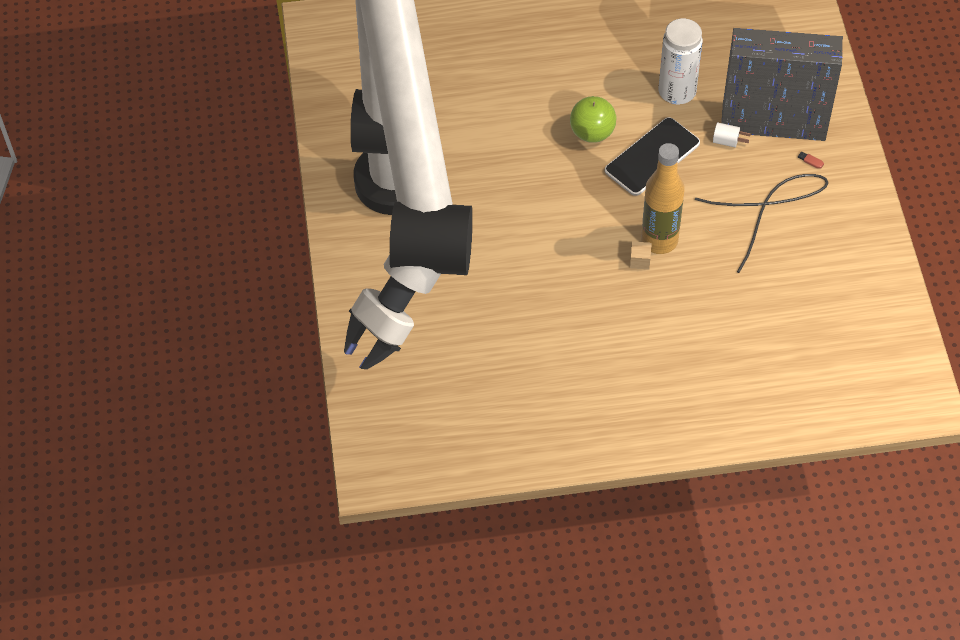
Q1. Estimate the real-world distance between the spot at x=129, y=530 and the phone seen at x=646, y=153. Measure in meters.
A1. 1.32 meters.

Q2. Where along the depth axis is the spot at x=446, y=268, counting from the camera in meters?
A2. 2.74 meters.

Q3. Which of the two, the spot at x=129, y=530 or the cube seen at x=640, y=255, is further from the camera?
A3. The spot at x=129, y=530.

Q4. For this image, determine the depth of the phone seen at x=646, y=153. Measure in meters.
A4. 3.20 meters.

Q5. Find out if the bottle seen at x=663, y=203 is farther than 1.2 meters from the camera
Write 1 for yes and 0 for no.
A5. 1

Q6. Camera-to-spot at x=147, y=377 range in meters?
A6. 3.99 meters.

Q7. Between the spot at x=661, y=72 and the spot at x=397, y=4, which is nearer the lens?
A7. The spot at x=397, y=4.

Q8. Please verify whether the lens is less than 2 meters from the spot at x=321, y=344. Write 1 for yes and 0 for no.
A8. 0

